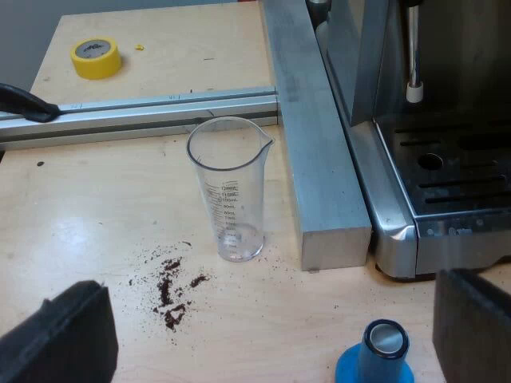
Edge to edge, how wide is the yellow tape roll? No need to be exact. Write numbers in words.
Two inches
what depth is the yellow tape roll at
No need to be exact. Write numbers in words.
Twenty-two inches
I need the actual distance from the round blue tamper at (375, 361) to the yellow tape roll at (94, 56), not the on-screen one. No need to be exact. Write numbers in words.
Nineteen inches
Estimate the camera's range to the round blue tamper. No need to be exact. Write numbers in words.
Eleven inches
